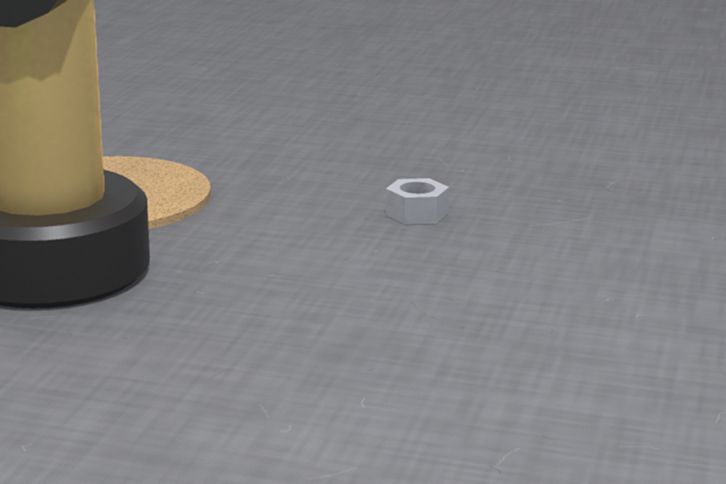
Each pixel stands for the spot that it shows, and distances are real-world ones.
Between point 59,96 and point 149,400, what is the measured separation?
5.33 inches

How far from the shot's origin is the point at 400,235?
0.708 meters

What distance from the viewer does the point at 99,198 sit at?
0.646 metres

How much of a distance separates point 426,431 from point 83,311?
166mm

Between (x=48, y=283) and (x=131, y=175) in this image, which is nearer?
(x=48, y=283)

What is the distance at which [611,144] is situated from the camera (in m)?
0.835

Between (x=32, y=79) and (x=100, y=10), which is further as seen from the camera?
(x=100, y=10)

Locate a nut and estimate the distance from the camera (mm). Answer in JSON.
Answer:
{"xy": [417, 201], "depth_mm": 716}

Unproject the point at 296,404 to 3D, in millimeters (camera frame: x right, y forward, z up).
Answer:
(-23, 553, -58)

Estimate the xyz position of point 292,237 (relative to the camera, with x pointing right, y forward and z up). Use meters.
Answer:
(-0.032, 0.704, 0.002)

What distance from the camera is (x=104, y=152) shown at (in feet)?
2.675

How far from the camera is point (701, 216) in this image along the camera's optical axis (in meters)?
0.734

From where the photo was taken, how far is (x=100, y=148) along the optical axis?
642mm

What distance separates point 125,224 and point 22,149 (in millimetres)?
51

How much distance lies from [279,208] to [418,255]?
8.7cm

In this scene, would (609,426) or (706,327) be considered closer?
(609,426)

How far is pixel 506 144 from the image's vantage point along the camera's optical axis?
0.834 m

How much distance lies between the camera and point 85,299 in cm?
63.0
